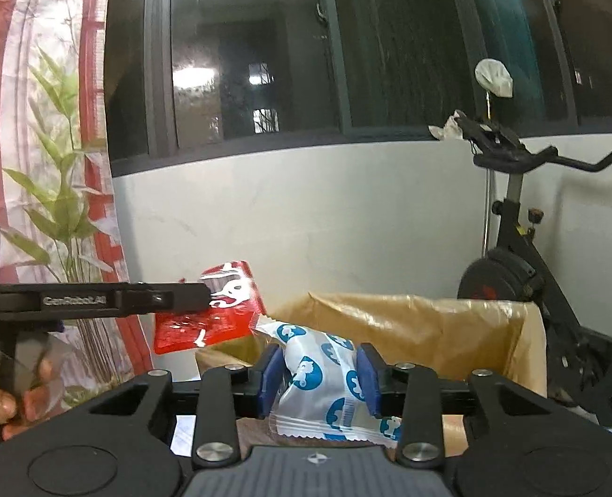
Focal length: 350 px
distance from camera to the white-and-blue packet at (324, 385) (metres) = 0.125
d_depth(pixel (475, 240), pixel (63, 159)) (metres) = 0.673
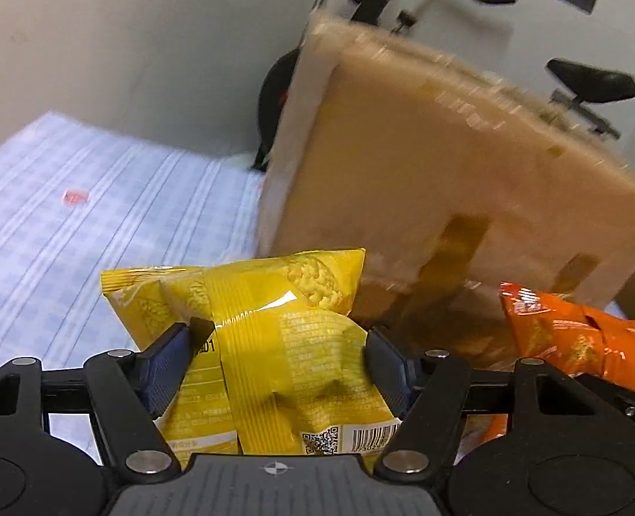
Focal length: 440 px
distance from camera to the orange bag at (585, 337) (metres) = 0.213
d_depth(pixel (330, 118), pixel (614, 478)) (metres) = 0.180
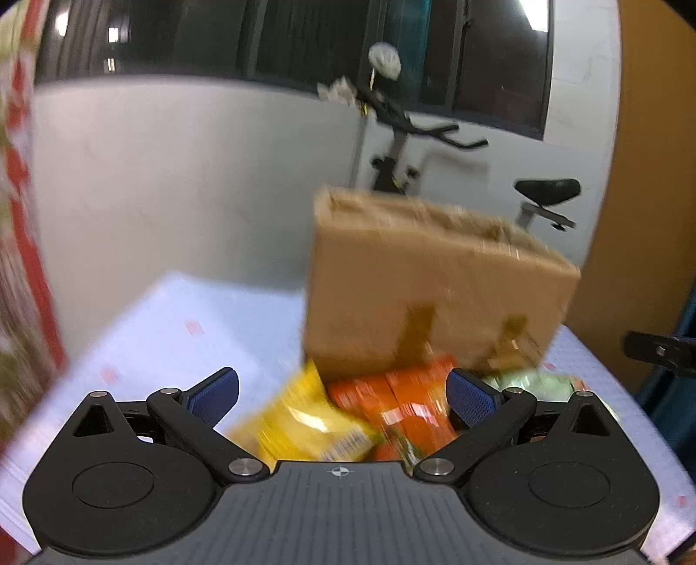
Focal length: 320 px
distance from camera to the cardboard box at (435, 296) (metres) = 0.293
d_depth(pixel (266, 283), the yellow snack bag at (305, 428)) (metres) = 1.215
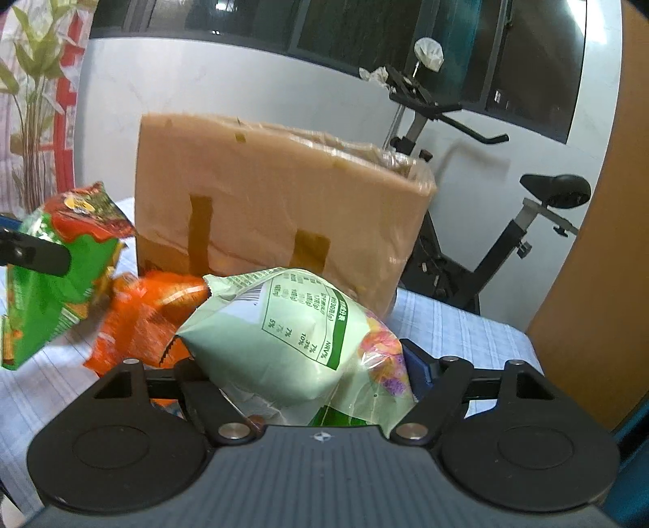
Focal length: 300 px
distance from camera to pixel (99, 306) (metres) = 0.297
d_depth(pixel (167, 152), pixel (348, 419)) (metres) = 0.156
